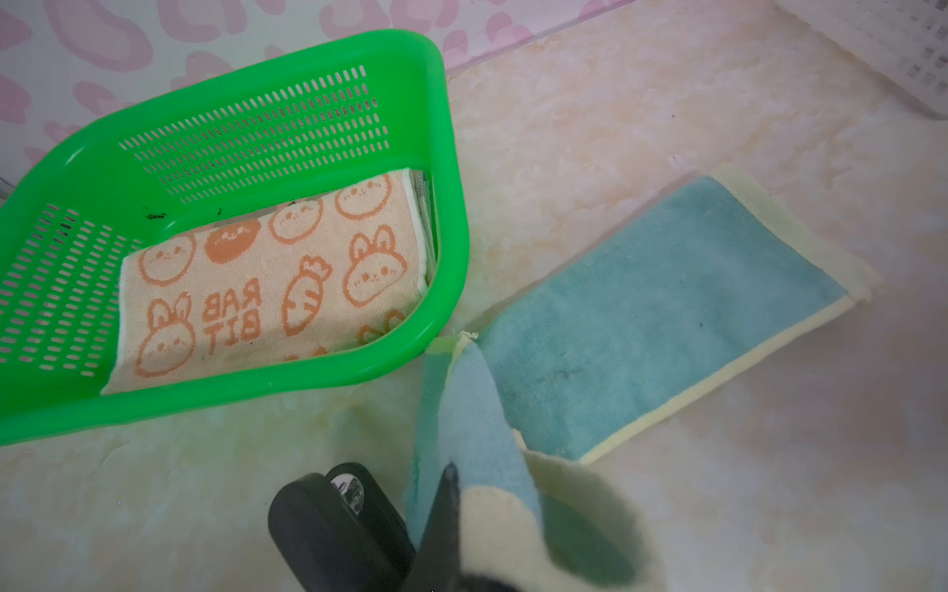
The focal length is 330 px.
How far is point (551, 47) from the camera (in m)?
0.37
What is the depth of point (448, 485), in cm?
8.4
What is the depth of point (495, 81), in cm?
36.2
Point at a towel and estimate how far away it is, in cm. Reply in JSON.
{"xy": [288, 284], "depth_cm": 25.7}
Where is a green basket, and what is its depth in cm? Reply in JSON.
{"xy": [327, 116], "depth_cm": 30.2}
